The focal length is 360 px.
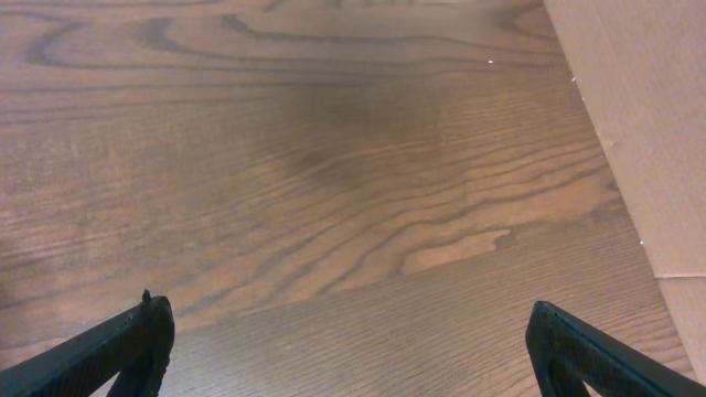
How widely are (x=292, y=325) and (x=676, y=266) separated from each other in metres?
0.39

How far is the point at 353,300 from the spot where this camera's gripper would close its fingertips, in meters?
0.22

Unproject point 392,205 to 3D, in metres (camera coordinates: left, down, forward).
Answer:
(-0.040, 0.008, 0.340)

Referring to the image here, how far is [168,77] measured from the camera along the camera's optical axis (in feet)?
1.07

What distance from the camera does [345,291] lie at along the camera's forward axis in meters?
0.31

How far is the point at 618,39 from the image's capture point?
37.7 cm

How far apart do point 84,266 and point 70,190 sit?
6.4 cm

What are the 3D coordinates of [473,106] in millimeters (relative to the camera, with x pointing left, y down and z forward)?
(-135, -99, 388)

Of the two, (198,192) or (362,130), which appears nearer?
(198,192)

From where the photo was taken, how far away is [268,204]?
31.7 centimetres

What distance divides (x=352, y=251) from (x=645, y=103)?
0.34 meters

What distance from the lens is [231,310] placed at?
0.29 metres

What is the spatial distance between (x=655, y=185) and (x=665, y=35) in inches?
5.76

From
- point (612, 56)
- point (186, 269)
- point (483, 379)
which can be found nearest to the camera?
point (186, 269)

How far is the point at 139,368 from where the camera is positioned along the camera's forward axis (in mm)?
83

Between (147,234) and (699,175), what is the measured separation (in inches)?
19.65

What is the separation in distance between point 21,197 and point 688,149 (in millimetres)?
586

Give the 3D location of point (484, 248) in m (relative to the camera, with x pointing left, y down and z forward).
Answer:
(-0.132, 0.051, 0.349)

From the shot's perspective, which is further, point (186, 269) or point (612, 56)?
point (612, 56)

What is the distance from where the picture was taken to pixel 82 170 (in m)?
0.29

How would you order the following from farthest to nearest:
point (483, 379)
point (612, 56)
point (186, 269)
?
point (612, 56) → point (483, 379) → point (186, 269)

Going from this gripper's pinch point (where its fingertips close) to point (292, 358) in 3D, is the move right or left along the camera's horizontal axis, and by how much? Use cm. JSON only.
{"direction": "left", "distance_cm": 4.6}

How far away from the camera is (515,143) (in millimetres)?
387

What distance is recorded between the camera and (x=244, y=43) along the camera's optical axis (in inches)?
13.81

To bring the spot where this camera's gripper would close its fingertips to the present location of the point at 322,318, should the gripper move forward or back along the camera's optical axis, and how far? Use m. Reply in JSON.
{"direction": "forward", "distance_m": 0.208}

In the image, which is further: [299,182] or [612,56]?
[612,56]

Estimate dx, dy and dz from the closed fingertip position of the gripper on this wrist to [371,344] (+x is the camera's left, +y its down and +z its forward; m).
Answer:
(-0.019, 0.092, 0.211)
